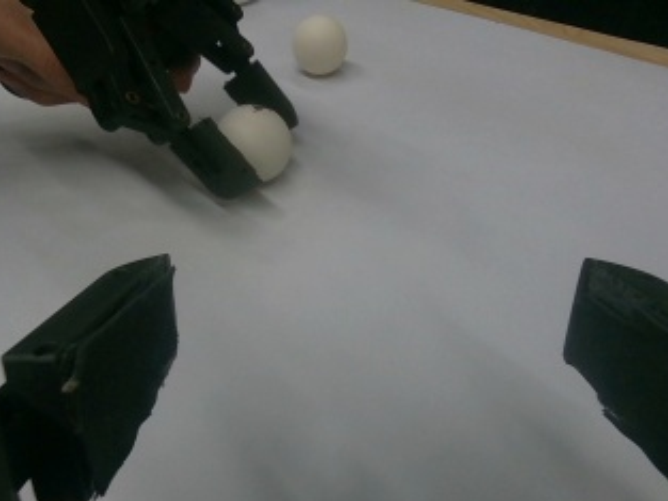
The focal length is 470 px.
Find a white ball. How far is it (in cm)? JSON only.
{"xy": [319, 37], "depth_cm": 31.9}
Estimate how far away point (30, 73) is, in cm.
22.3
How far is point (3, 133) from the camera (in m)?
0.30
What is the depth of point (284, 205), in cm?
23.8
